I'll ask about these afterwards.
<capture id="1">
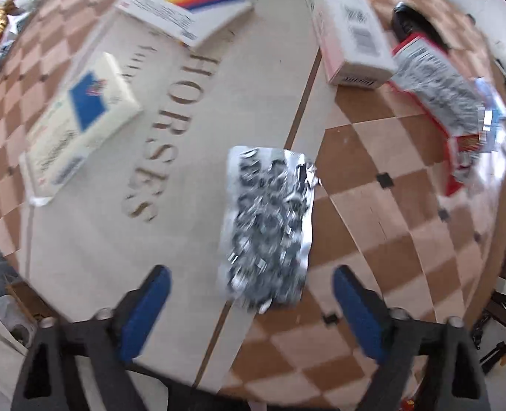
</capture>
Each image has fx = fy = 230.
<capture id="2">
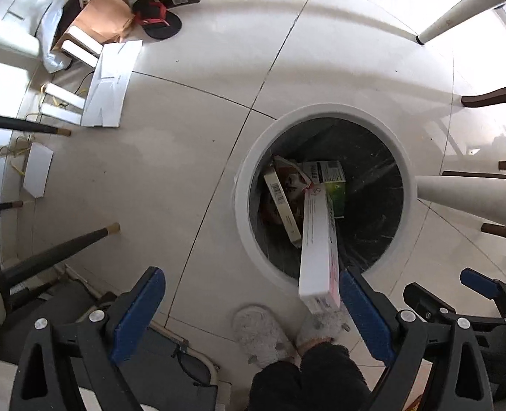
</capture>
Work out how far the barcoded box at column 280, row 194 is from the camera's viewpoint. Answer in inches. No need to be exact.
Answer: 13in from the camera.
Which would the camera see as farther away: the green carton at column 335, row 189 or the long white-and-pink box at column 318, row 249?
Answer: The green carton is the more distant one.
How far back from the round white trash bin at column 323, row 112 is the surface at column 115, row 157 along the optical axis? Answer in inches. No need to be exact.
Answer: 10in farther.
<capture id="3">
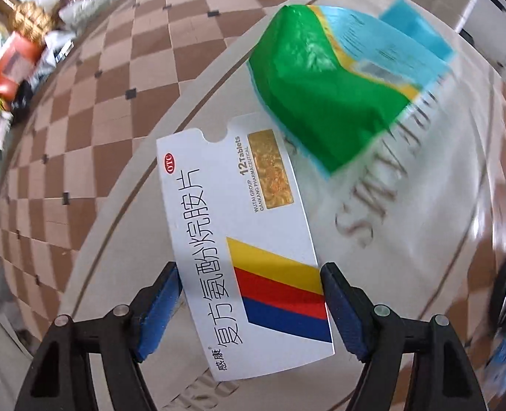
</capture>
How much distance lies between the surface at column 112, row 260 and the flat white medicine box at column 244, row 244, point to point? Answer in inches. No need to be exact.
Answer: That's roughly 5in.
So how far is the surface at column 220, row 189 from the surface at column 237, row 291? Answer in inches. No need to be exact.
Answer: Around 2in.
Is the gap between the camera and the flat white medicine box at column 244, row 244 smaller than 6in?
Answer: yes
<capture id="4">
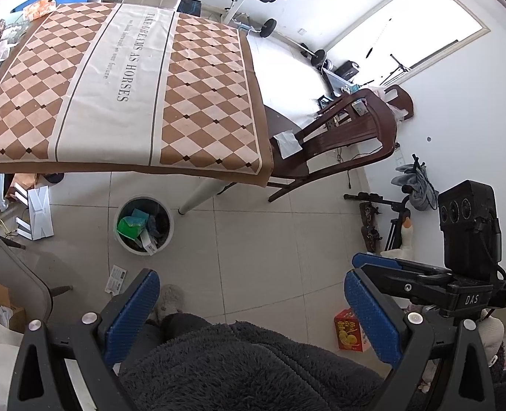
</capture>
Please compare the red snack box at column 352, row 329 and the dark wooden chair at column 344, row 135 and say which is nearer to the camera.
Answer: The nearer one is the dark wooden chair.
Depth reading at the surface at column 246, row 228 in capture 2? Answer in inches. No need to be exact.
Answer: 10in or so.
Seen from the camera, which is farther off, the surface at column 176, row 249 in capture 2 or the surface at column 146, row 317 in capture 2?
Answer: The surface at column 176, row 249 in capture 2 is further away.
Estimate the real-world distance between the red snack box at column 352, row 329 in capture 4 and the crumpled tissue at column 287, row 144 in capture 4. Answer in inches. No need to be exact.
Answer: I get 52in.
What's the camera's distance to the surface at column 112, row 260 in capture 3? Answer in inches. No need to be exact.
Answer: The camera is 6in from the surface at column 112, row 260 in capture 3.
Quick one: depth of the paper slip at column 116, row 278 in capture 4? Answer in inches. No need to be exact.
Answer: 34in, roughly.
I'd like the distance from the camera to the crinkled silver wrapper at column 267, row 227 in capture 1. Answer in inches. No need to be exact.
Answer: Looks like 5in.
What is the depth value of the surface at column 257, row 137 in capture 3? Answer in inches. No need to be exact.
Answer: About 5in from the camera.
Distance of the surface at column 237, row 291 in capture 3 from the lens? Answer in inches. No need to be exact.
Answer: 4in.
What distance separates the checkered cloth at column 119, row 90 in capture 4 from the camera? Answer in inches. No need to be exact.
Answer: I'd estimate 16in.
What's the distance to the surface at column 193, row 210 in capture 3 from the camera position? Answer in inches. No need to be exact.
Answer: Close to 5in.
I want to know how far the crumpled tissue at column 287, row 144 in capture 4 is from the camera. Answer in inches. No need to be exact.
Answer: 43in, roughly.
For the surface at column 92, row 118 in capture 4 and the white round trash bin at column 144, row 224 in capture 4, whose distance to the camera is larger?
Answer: Probably the white round trash bin at column 144, row 224 in capture 4.
